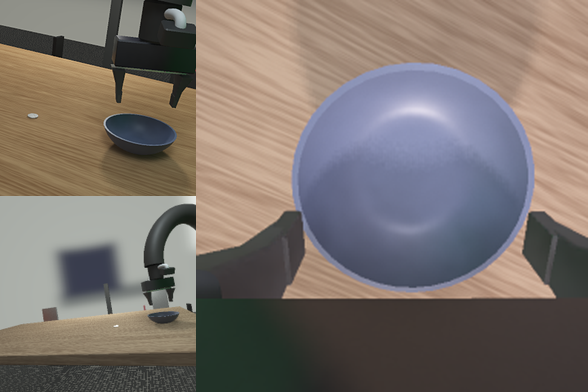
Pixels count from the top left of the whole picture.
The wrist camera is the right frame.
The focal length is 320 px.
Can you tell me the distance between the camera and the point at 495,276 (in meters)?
0.21

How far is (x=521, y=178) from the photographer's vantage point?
15.5 centimetres

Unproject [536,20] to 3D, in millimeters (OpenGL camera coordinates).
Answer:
(73, 88, -154)

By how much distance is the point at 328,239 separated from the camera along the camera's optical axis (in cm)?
17.0

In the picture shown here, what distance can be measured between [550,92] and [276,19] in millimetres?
146

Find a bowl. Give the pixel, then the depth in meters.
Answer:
(412, 176), 0.181 meters

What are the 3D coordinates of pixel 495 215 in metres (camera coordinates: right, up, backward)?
(0.056, -0.010, -0.171)

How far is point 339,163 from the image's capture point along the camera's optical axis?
0.565 ft

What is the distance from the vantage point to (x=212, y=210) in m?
0.19

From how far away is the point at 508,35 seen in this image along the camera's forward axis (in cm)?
15.7

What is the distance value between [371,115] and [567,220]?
0.437 feet

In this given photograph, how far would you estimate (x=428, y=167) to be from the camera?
0.586ft

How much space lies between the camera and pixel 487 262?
16.7 centimetres
